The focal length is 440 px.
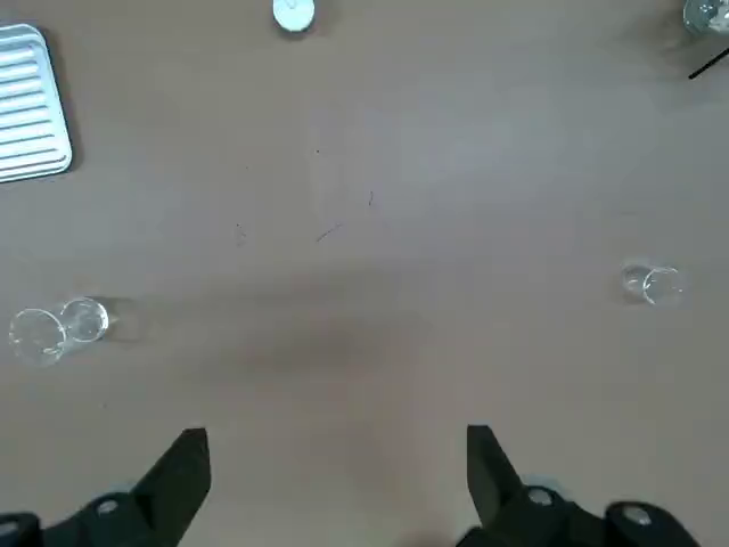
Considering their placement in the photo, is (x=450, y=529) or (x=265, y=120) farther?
(x=450, y=529)

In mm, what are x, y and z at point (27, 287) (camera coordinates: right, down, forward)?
(-517, 19, 668)

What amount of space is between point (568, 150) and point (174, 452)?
2.010 feet

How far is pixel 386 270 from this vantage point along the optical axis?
63.3 cm

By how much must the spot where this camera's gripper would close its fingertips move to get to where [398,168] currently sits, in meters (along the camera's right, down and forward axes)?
(0.053, -0.203, 0.453)

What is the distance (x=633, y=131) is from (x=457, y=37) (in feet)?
0.875

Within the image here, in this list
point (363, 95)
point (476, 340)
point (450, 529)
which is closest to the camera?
point (363, 95)

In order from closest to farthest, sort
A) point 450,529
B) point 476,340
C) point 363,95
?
point 363,95, point 476,340, point 450,529

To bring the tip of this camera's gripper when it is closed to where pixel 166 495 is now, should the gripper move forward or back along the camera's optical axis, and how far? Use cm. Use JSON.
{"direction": "back", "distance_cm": 4.5}

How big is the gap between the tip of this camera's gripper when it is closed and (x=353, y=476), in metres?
0.593

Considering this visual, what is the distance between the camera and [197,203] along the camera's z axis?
632mm

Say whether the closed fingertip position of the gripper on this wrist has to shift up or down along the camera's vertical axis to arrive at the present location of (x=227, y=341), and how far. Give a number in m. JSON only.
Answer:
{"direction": "down", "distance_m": 0.045}

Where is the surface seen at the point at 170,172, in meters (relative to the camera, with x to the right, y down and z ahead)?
(-0.280, -0.147, 0.627)

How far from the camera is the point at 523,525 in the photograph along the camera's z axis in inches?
3.44

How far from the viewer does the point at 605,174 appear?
59.5 centimetres

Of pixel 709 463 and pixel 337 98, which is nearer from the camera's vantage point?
pixel 337 98

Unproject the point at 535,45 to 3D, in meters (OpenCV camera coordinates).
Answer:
(0.223, -0.302, 0.574)

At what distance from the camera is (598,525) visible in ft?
0.311

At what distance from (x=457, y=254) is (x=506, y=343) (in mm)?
149

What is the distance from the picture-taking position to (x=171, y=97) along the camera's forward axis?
610 mm

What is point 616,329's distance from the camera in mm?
628

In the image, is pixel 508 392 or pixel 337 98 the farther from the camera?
pixel 508 392

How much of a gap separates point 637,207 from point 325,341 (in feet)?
1.559

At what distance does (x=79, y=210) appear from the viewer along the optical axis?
644 mm

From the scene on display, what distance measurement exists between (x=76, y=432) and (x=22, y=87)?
0.525 m

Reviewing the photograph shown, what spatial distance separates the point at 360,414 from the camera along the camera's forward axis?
671mm

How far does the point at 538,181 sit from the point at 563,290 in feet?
0.514
